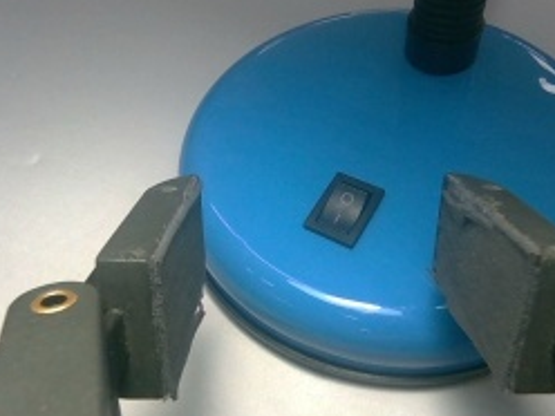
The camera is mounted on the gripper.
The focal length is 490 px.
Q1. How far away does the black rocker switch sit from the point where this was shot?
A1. 13 cm.

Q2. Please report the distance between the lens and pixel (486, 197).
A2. Pixel (486, 197) sits about 9 cm away.

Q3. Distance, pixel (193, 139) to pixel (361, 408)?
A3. About 9 cm.

